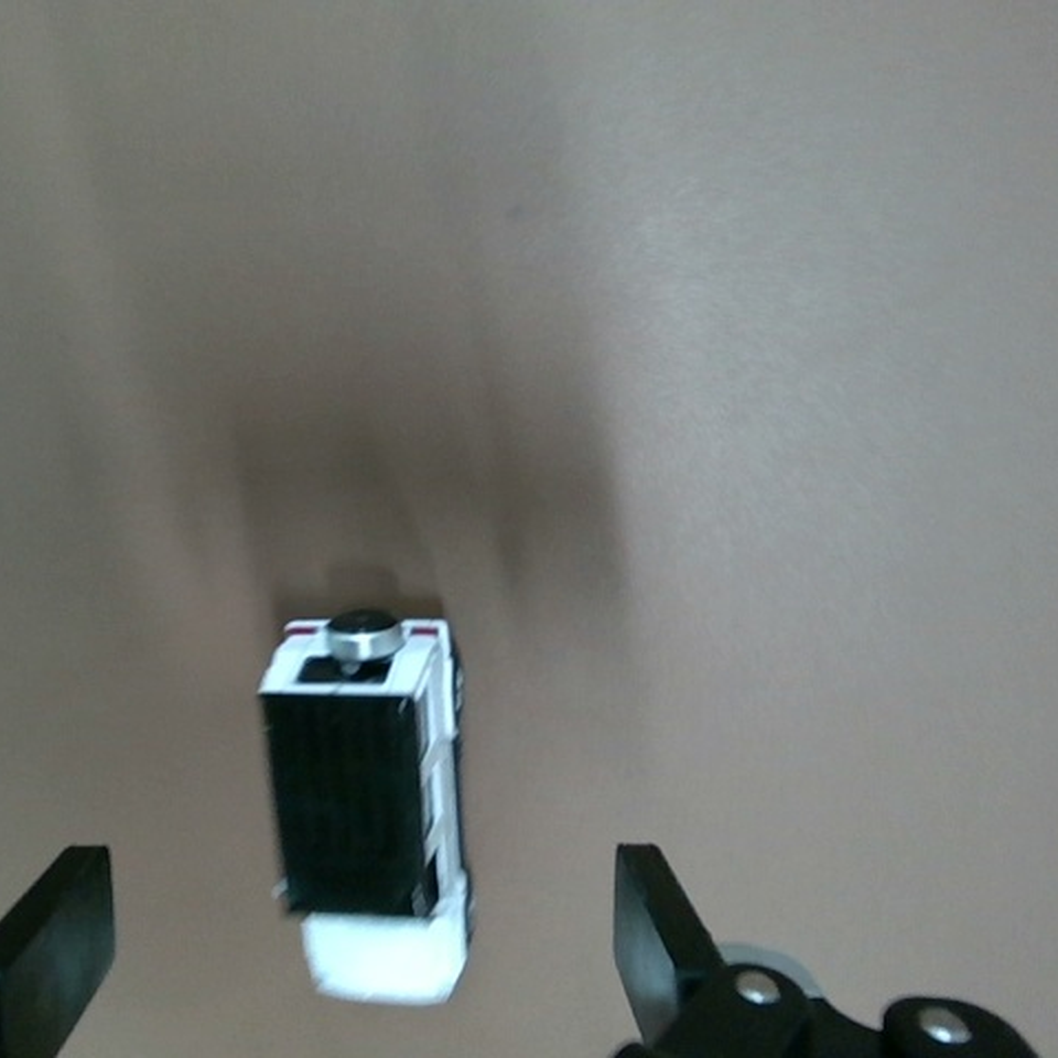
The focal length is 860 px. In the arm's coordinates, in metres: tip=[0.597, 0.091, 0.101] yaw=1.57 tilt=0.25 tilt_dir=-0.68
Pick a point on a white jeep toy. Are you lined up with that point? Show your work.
White jeep toy: pixel (360, 688)
Going straight down, the gripper lands at: (417, 709)
Error right in the picture: about -0.015 m
Error up in the picture: about 0.006 m
Picture right, in the arm's axes = (cos(yaw), sin(yaw)) = (cos(1.57), sin(1.57)) = (0.001, 1.000)
Picture up, in the arm's axes = (-sin(yaw), cos(yaw)) = (-1.000, 0.001)
Move = error right * picture right + error up * picture up = -0.015 * (0.001, 1.000) + 0.006 * (-1.000, 0.001) = (-0.006, -0.015) m
Goal = tip + move = (0.597, 0.091) + (-0.006, -0.015) = (0.591, 0.076) m
Length of the move = sqrt((-0.006)^2 + (-0.015)^2) = 0.016 m
Lined up (within 0.02 m)? 0.016 < 0.02, so yes
